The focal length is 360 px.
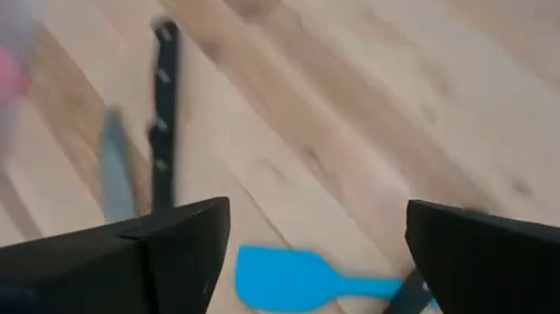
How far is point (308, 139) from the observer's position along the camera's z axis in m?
0.27

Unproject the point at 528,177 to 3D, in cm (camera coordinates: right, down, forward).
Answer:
(17.1, 1.4, 24.7)

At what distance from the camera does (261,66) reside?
0.29m

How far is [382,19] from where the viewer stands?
0.964 feet

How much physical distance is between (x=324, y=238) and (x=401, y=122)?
0.10 meters

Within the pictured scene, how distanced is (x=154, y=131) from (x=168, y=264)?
0.22 meters

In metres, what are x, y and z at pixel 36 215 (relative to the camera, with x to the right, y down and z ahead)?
(-0.183, 0.044, 0.273)

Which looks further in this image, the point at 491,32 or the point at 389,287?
the point at 491,32

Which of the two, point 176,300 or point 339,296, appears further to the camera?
point 339,296

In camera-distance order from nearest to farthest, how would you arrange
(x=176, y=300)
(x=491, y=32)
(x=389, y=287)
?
(x=176, y=300)
(x=389, y=287)
(x=491, y=32)

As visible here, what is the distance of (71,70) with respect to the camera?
0.31 meters

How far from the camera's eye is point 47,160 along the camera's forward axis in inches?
11.22

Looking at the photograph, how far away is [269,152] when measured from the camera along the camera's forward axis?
0.27 meters

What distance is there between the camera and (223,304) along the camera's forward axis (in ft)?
0.79

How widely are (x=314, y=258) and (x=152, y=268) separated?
18.9cm

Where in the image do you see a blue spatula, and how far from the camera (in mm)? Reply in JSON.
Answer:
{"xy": [300, 281], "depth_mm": 236}

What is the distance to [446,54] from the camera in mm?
279

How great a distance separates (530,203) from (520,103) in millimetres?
74
